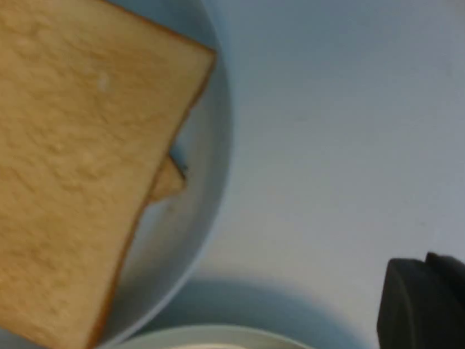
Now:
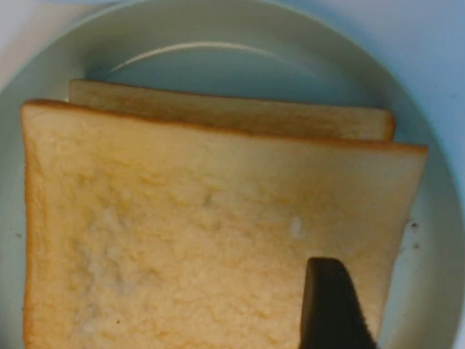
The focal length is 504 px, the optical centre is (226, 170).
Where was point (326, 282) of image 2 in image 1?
on the gripper
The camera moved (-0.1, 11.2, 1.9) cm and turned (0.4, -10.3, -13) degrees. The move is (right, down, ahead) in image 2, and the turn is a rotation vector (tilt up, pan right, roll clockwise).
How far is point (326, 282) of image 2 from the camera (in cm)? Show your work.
Match in image 1: it moves with the camera, so can't triangulate
Estimated depth ≈ 10.4 cm
